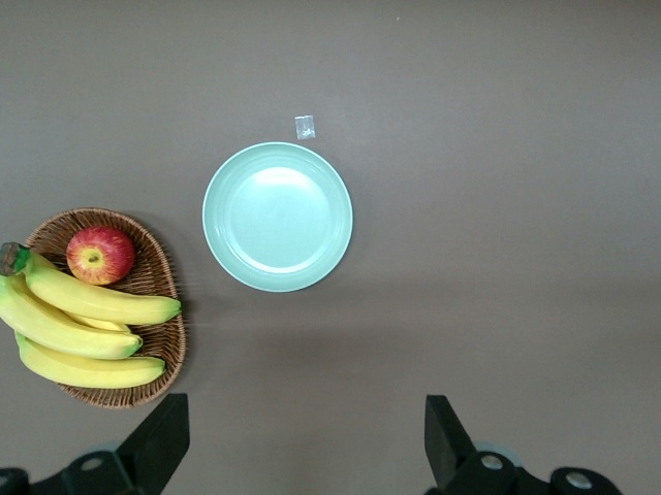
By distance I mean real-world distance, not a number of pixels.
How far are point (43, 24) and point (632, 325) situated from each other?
2.964ft

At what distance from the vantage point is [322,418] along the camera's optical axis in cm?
58.6

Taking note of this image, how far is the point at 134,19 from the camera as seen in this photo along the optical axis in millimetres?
517

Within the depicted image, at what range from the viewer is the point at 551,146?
1.768 feet

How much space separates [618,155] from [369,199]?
1.131 feet

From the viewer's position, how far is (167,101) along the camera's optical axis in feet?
1.740

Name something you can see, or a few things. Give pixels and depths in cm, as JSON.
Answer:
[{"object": "wicker basket", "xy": [160, 273], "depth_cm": 53.8}]

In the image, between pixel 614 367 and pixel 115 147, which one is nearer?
pixel 115 147

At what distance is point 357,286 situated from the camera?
562mm

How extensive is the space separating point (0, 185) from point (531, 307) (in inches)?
29.81

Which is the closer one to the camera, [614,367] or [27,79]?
[27,79]

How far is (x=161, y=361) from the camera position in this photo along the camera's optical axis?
0.540m

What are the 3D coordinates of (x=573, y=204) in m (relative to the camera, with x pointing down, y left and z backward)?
(-0.065, -0.332, -0.549)

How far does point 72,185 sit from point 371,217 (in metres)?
0.411

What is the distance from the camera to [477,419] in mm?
586

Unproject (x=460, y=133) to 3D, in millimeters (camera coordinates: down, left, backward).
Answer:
(-159, -170, -536)

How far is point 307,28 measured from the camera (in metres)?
0.519
